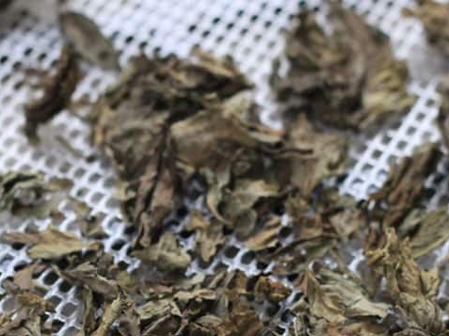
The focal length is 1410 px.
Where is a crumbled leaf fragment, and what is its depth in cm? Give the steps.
Location: (88, 40)
Endpoints: (60, 12), (118, 68)
Span in pixels = sqrt((118 - 60)^2 + (68 - 12)^2) = 81 px
Actual span: about 2.2 cm
Depth = focal length * actual span / span in pixels = 1410 * 2.2 / 81 = 38.3 cm
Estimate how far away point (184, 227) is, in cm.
34.1
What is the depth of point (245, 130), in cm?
35.0
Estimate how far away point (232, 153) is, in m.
0.350
